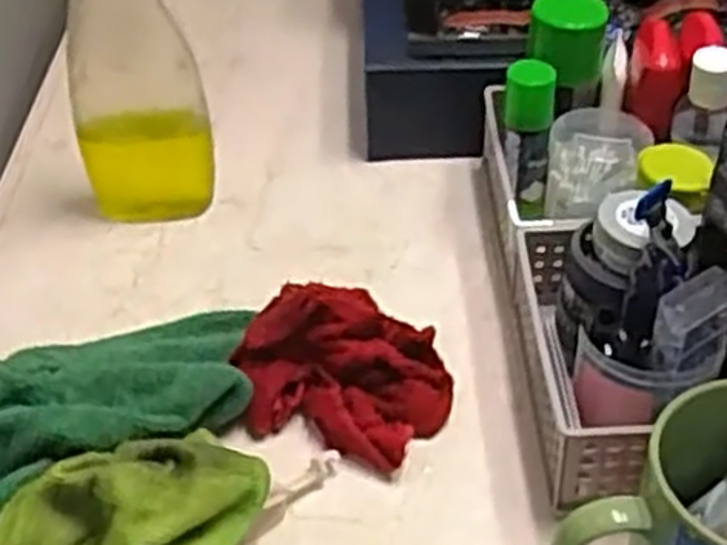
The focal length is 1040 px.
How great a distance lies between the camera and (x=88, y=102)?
0.724 meters

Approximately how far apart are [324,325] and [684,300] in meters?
0.210

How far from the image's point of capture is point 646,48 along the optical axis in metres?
0.676

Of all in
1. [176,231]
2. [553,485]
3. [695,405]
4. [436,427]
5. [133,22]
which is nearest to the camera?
[695,405]

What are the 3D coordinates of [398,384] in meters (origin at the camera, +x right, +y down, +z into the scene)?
(0.020, 0.065, 0.605)

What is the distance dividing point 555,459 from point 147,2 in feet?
1.281

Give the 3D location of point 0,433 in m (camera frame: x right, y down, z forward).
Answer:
(-0.178, 0.079, 0.529)

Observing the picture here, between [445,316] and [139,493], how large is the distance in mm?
252

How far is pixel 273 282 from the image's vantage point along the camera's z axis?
28.28 inches

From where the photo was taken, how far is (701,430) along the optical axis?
1.586 ft

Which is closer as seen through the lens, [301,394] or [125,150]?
[301,394]

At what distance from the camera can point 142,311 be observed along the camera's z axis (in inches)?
27.63

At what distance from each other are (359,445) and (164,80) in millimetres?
304

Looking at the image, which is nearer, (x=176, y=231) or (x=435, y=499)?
(x=435, y=499)

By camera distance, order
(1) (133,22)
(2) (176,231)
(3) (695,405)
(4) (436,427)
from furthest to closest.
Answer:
(2) (176,231) → (1) (133,22) → (4) (436,427) → (3) (695,405)

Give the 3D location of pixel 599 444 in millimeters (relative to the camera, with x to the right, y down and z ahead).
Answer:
(120, 87, 524)

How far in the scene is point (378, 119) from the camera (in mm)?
817

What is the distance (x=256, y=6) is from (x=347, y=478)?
60.0 centimetres

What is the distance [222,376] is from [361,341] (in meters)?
0.081

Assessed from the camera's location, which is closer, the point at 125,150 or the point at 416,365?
the point at 416,365

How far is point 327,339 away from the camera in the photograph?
0.606 meters

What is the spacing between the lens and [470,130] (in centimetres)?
80.1

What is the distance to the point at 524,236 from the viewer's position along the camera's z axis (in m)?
0.646
